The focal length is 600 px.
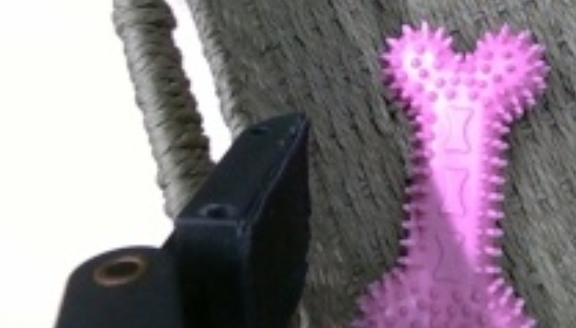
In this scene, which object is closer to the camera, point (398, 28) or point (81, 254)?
point (398, 28)

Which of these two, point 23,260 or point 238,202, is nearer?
point 238,202

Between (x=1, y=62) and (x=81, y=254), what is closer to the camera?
(x=81, y=254)

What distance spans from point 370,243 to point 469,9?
3.87 inches

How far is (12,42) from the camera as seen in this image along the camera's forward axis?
29.4 centimetres

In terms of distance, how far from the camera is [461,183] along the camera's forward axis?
19.0cm

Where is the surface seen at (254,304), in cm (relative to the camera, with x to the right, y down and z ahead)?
(-0.4, 1.7, 7.7)

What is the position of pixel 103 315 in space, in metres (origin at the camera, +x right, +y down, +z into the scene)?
(-0.018, 0.015, 0.066)

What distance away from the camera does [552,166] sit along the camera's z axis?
207 millimetres

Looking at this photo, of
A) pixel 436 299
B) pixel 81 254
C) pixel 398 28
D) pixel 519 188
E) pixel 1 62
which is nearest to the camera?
pixel 436 299

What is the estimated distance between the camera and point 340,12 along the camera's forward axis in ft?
0.785

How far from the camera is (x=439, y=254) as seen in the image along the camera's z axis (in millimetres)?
190

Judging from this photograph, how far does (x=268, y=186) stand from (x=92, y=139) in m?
0.208

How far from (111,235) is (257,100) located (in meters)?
0.104

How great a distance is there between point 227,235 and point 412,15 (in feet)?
0.588

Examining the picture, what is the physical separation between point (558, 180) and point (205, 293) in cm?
16.8

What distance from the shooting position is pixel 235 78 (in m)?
0.184

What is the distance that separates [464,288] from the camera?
0.186 metres

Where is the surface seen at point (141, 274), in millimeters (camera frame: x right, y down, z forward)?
(-16, 12, 72)

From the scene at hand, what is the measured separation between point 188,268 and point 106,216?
0.202m

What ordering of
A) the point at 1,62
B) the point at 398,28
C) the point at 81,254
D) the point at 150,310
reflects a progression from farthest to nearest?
the point at 1,62 → the point at 81,254 → the point at 398,28 → the point at 150,310

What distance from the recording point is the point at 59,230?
0.901 feet

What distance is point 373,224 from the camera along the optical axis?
22.6 centimetres
